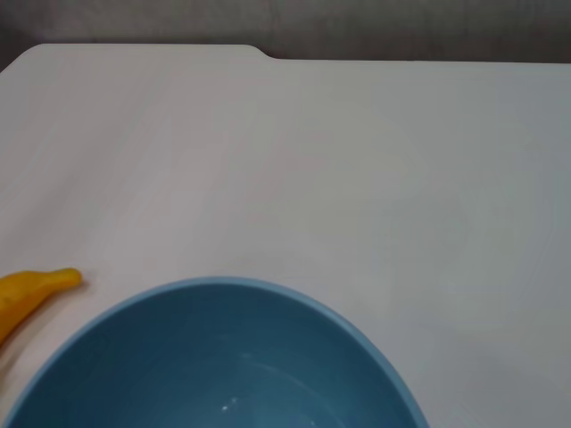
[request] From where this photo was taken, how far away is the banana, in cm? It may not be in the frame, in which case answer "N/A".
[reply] 38.4 centimetres
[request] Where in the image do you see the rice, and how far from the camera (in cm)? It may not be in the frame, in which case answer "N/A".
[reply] N/A
